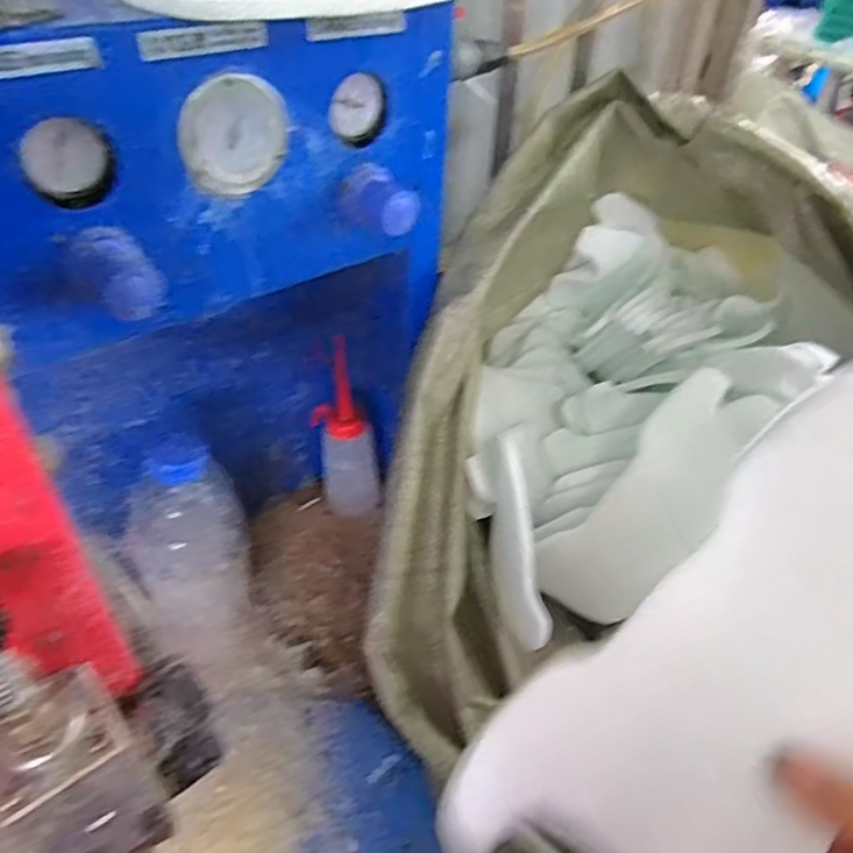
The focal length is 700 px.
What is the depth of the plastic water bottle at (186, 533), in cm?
54.4
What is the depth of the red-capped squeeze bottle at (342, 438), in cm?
64.7
